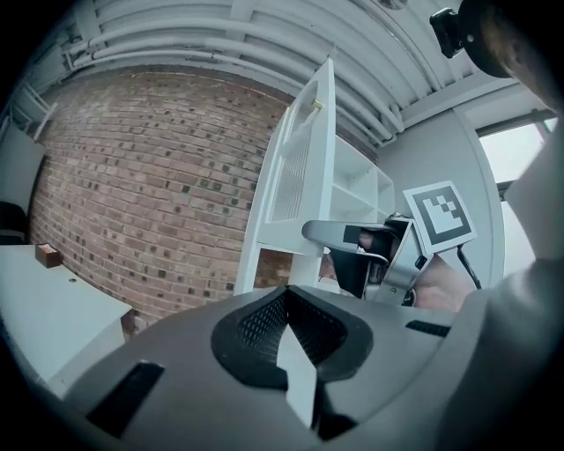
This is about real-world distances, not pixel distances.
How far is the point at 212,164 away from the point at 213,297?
75.1 cm

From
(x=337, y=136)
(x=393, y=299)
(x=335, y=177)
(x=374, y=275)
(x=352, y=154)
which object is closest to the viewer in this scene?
(x=393, y=299)

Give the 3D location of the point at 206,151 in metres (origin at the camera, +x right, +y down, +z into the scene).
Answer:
(-0.449, -0.421, 0.660)

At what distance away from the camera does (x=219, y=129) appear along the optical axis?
0.69 m

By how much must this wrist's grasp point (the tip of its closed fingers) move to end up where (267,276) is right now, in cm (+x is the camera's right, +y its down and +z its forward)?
(-10.3, 25.9, 64.4)

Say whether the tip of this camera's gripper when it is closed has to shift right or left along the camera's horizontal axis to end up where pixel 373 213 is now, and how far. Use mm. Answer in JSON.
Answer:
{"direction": "right", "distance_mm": 559}

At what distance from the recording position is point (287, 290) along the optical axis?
0.324 ft

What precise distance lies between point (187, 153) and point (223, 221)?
458 millimetres

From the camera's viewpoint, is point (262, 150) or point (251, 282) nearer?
point (251, 282)

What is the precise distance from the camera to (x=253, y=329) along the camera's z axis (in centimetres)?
6.5

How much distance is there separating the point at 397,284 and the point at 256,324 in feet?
0.40

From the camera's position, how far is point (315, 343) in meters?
0.07

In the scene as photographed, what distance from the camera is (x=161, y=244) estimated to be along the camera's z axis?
0.54 m

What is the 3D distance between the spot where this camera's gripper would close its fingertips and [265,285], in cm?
71.9

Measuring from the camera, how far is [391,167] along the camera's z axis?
1.21m

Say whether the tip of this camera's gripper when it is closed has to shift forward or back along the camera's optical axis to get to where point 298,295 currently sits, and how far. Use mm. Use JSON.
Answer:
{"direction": "back", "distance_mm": 20}

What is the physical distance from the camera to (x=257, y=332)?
2.68 inches

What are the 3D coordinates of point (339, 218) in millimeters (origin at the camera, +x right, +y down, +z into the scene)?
(402, -34, 906)

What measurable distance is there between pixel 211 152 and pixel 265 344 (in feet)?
2.89

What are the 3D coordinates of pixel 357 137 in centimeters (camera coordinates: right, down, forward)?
(84.3, -98.2, 124.7)

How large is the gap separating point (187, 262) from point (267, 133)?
0.95 metres

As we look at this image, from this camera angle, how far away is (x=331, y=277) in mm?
947

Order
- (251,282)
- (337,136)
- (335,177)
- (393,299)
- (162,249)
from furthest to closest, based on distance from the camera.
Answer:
(335,177) > (337,136) > (162,249) > (251,282) > (393,299)

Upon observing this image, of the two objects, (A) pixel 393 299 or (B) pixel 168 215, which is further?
(B) pixel 168 215

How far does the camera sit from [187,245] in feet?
1.97
